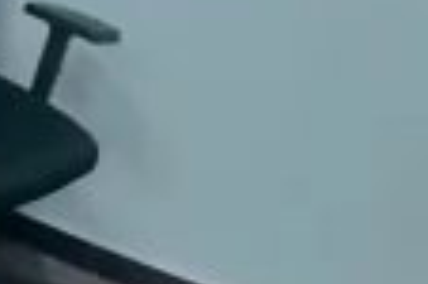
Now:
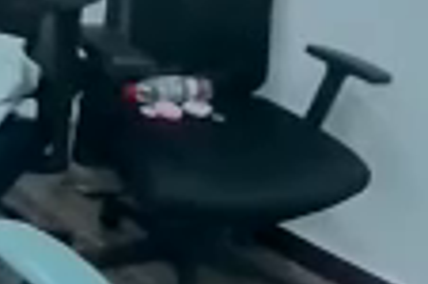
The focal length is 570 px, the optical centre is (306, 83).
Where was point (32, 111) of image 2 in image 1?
out of view
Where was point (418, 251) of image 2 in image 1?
[179, 231]
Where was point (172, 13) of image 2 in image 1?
out of view
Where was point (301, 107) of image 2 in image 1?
[25, 78]
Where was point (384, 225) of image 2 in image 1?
[143, 204]
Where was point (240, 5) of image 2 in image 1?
out of view
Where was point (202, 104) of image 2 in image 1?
out of view
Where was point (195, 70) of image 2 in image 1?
out of view
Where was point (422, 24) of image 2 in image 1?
out of view
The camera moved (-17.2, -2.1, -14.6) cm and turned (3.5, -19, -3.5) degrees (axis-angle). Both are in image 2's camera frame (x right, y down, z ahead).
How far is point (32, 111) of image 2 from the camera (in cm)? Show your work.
Same point in image 1: out of view, so can't triangulate
Estimated depth ≈ 94.6 cm
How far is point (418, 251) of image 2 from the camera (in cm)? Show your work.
Same point in image 1: (179, 231)
Lens distortion: too large to triangulate
Estimated depth ≈ 140.9 cm
